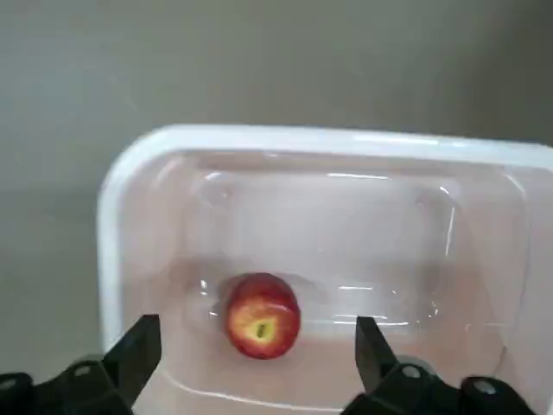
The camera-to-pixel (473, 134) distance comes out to 33.9 centimeters.
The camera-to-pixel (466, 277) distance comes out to 34.7 centimeters.
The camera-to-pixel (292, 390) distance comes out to 29.4 centimeters.
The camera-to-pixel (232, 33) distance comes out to 32.1 centimeters.
